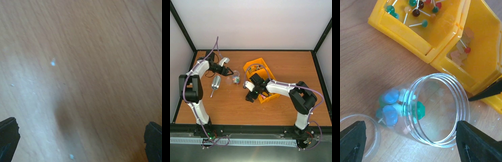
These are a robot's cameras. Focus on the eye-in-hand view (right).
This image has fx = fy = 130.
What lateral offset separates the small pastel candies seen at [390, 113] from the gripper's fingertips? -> 2.3 centimetres left.
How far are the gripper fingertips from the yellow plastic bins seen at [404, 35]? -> 15.1 centimetres.
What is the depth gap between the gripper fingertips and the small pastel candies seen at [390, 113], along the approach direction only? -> 5.0 centimetres.
